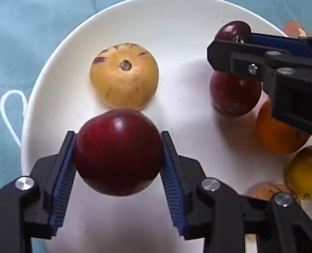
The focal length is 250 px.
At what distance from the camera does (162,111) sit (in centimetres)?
18.2

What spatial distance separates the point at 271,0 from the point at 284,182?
9.25 inches

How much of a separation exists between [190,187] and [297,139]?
114 mm

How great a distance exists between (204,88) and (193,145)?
4.9 centimetres

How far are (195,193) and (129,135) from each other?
3.5 cm

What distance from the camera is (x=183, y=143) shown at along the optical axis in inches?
6.95

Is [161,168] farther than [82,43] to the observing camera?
No

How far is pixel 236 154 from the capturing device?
18.3 centimetres

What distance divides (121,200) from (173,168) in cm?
6.8

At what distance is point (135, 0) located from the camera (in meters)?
0.180

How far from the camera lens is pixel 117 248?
138 mm

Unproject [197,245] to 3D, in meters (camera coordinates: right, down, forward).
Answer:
(0.030, 0.080, 0.152)

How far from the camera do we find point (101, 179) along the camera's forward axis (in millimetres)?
99

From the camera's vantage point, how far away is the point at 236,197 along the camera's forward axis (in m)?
0.080

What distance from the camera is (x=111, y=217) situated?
0.146m

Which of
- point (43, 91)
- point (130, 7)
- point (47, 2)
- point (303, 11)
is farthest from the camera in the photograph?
point (303, 11)

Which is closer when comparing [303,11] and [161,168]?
[161,168]

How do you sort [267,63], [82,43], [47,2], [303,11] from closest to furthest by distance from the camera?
1. [267,63]
2. [82,43]
3. [47,2]
4. [303,11]

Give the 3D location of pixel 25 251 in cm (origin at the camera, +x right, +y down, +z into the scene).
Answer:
(-3.1, 3.4, 5.2)

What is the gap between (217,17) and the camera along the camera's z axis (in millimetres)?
208

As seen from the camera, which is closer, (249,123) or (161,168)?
(161,168)

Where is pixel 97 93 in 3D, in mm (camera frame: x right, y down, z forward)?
(-38, -21, 157)

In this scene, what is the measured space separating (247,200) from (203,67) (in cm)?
14.2
